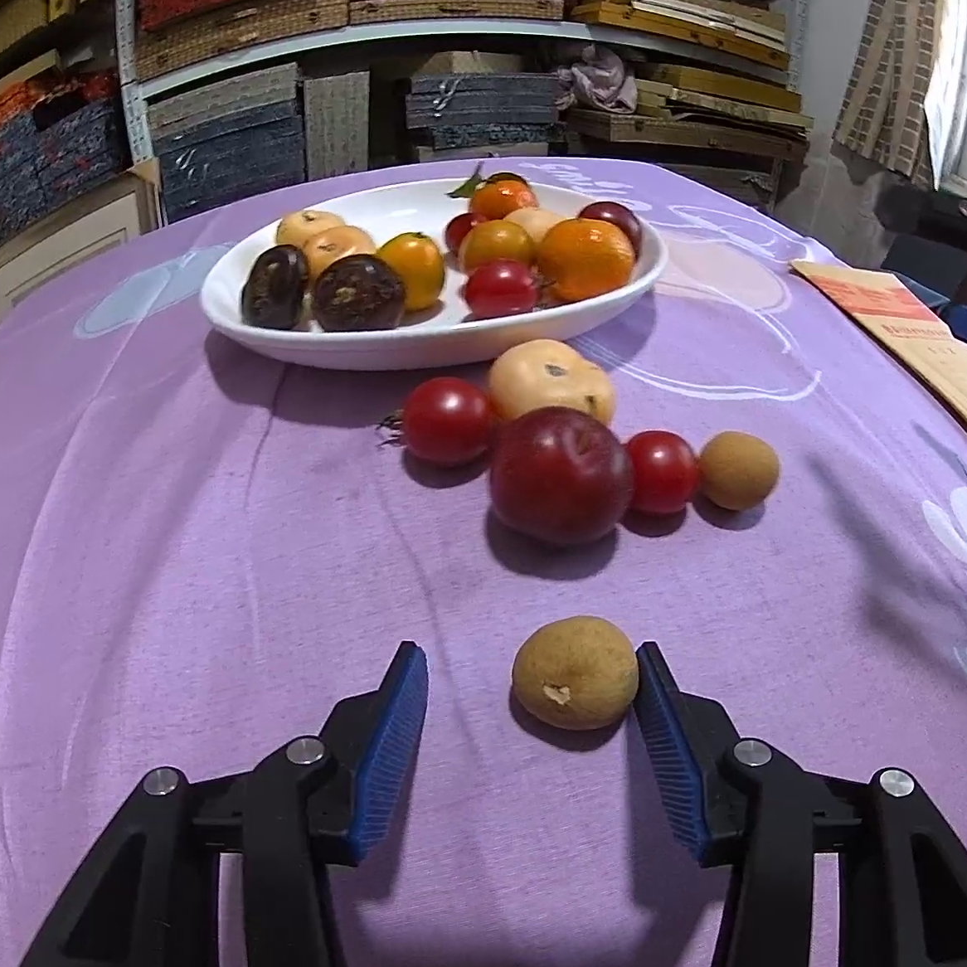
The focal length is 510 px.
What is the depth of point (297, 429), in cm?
18.6
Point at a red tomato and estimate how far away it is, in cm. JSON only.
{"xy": [662, 459], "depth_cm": 14.9}
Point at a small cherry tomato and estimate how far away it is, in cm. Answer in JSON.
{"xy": [501, 286], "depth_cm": 20.1}
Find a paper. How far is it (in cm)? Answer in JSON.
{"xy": [943, 362], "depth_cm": 26.4}
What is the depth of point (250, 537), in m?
0.152
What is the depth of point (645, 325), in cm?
24.8
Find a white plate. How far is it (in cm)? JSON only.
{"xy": [400, 208], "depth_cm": 31.4}
